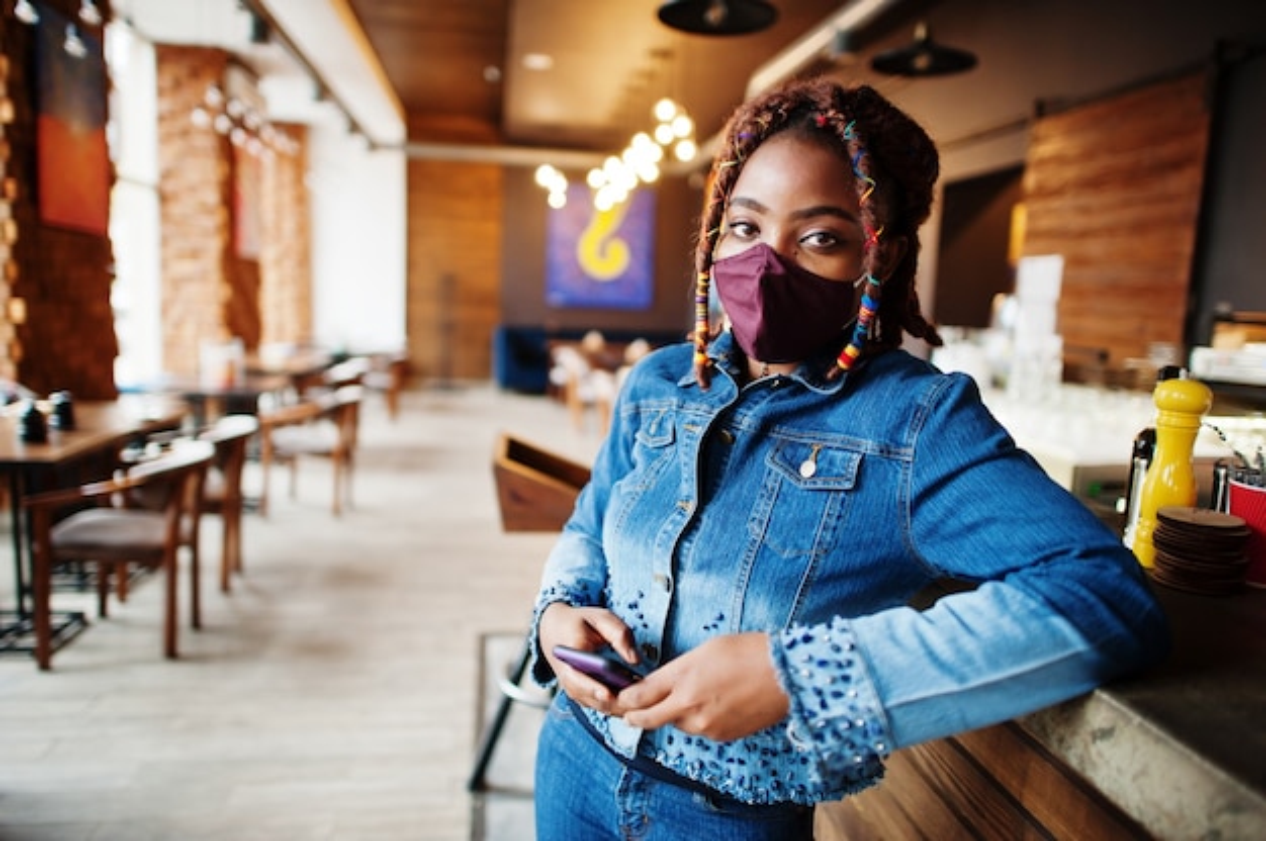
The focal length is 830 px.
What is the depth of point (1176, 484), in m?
1.169
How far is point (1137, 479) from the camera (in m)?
1.301
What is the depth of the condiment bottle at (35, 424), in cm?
321.1
